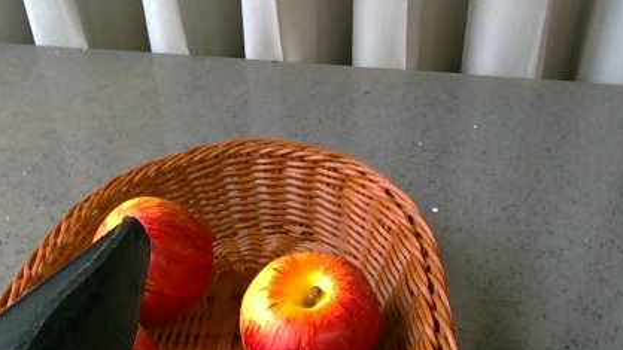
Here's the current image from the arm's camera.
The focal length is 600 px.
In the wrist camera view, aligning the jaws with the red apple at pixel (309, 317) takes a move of 0.7 inches left and 6.3 inches down.
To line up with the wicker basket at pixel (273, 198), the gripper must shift left.
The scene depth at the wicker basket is 17.2 inches.
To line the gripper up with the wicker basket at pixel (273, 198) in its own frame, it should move 2.0 inches left and 8.0 inches down.
